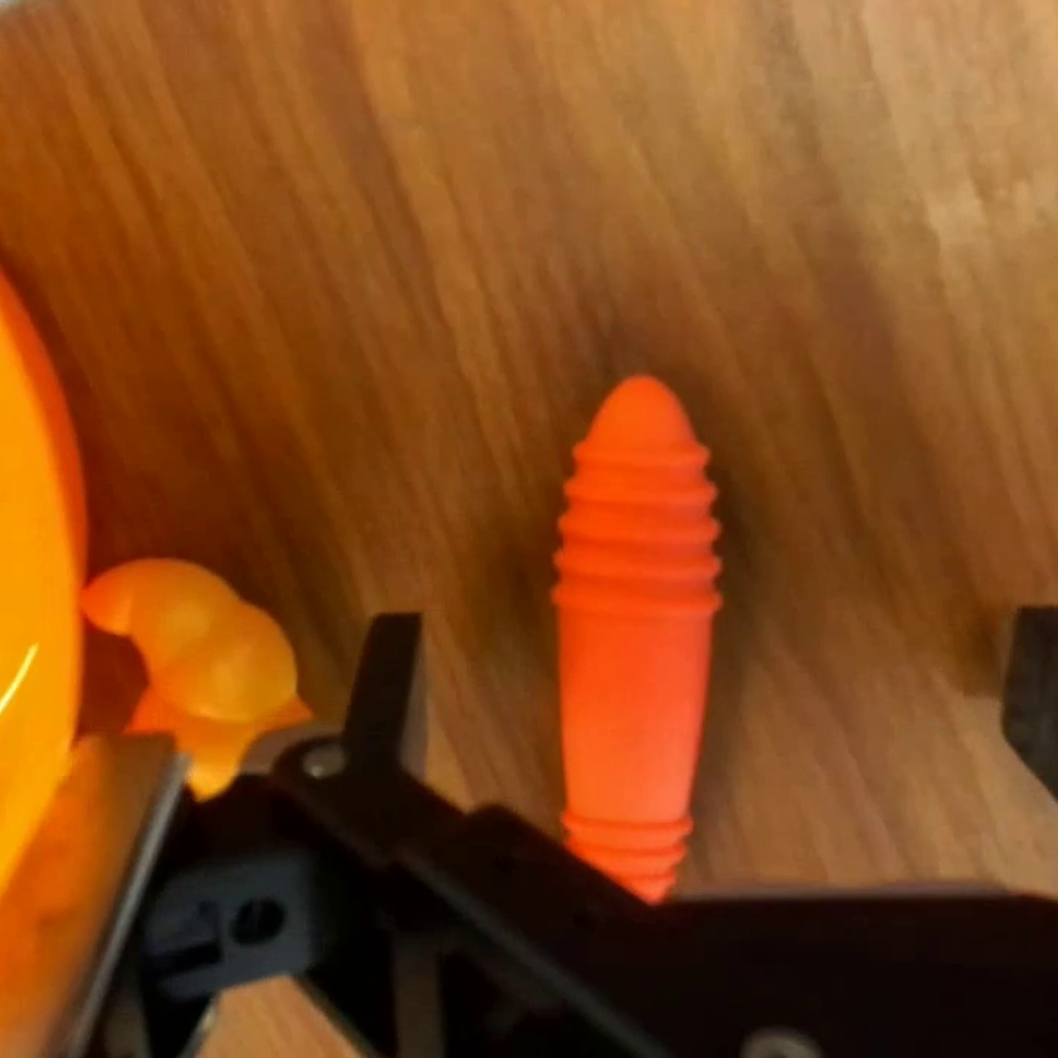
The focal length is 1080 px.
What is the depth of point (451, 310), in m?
0.166
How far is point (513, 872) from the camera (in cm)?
9.1
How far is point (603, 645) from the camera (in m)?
0.155
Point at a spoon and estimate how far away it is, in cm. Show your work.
Location: (635, 647)
Edges: (559, 638), (710, 638)
Size in the image = 710 - 559 = 151 px
Physical size ≈ 2.2 cm
Distance from the camera = focal length * physical size / size in the image = 1080 * 2.2 / 151 = 15.7 cm
